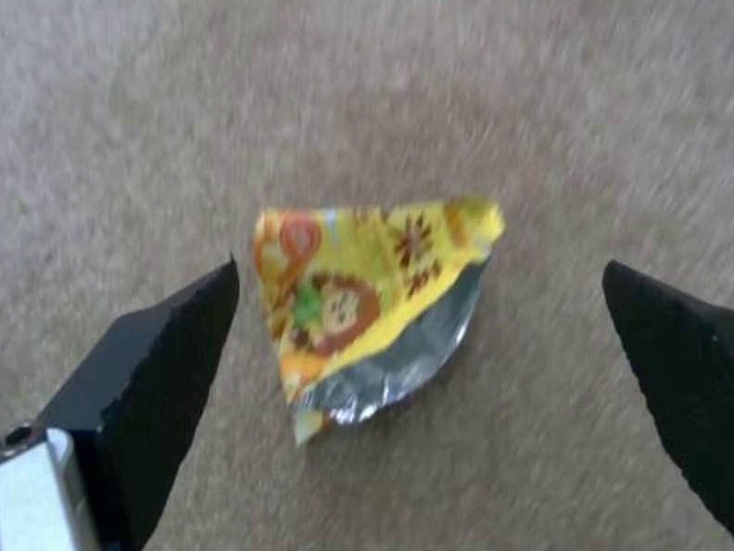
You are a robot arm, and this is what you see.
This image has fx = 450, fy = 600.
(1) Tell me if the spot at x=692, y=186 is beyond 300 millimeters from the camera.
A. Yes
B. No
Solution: B.
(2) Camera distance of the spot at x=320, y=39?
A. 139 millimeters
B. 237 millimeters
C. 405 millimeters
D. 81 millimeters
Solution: B.
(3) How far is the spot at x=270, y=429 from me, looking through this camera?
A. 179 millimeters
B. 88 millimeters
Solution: A.
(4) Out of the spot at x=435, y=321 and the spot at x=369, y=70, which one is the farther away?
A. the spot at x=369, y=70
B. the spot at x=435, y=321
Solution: A.
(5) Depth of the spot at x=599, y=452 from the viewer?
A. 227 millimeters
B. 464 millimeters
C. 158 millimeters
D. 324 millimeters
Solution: C.
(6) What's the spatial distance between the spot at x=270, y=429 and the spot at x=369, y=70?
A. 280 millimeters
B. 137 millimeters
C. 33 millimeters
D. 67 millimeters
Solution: B.
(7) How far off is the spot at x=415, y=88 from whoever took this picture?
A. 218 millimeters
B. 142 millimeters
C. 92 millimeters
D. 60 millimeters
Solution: A.
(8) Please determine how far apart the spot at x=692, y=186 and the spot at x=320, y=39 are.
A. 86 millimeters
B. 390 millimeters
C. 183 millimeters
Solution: C.
